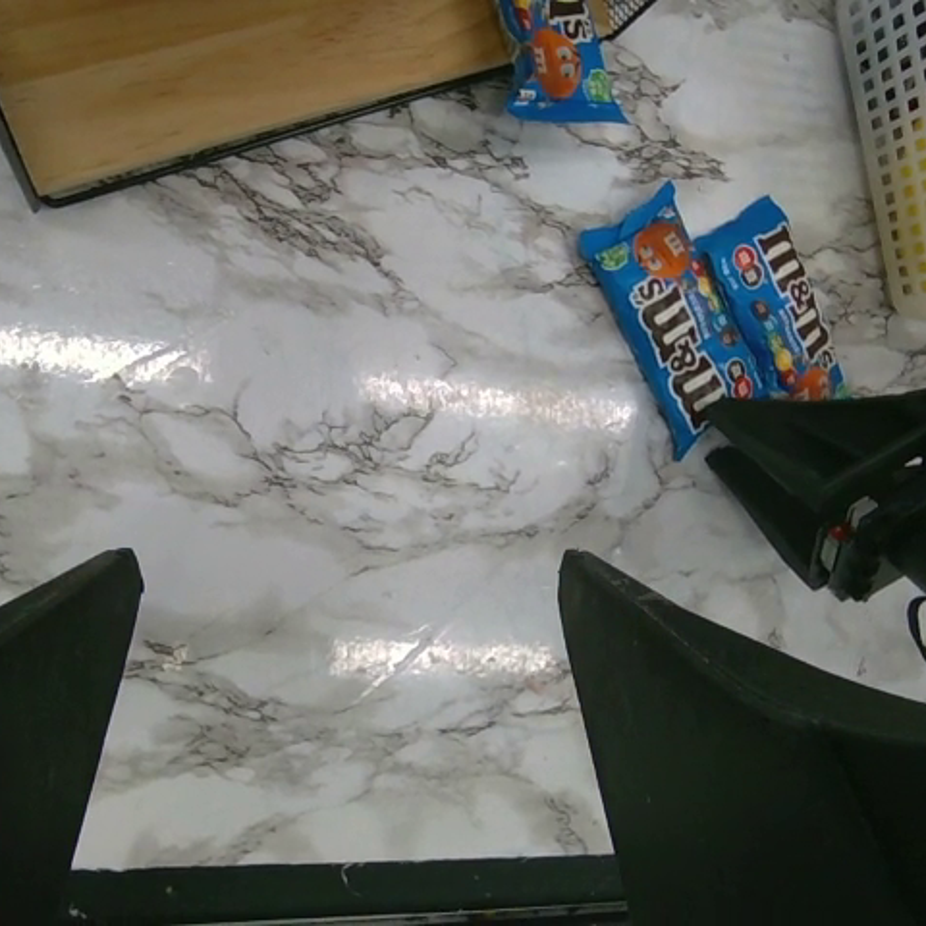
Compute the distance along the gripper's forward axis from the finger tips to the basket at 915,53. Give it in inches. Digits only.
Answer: 13.2
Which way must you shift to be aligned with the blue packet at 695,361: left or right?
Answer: right
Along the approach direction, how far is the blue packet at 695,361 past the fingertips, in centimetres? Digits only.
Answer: 21.3
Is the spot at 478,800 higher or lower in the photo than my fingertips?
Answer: lower
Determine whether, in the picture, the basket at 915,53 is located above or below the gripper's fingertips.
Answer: above
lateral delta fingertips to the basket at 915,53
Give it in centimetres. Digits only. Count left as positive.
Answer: -28.7
